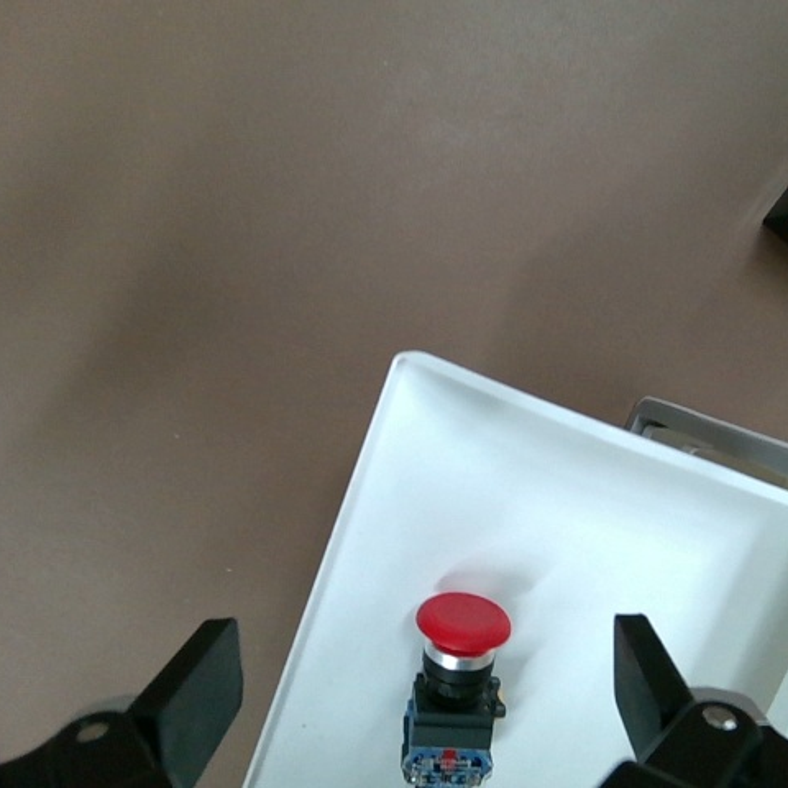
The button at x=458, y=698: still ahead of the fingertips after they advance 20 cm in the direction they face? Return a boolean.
false
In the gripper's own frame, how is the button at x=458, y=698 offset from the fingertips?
0.8 cm right, then 6.9 cm down, then 7.9 cm forward
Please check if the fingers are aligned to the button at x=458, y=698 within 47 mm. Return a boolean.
false
